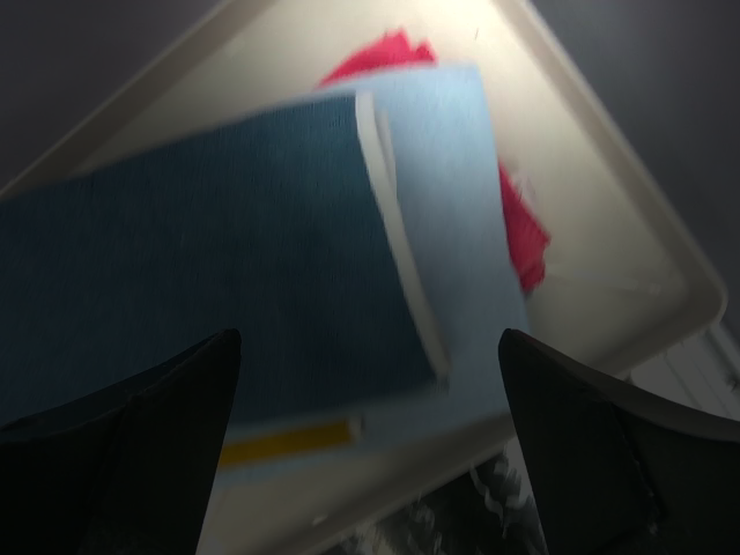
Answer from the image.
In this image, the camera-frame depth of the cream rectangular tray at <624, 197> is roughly 0.23 m.
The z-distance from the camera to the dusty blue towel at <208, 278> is 0.18 m.
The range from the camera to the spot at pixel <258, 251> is 0.18 m.
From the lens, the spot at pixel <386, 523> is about 0.30 m away.
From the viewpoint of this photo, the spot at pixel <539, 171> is 0.24 m away.
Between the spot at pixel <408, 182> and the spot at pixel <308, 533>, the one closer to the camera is the spot at pixel <408, 182>.
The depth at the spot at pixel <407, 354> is 0.17 m.
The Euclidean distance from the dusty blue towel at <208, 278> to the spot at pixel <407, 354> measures 0.08 m.
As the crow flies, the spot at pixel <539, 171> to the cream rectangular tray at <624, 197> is 0.05 m.
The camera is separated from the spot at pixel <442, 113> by 0.19 m.
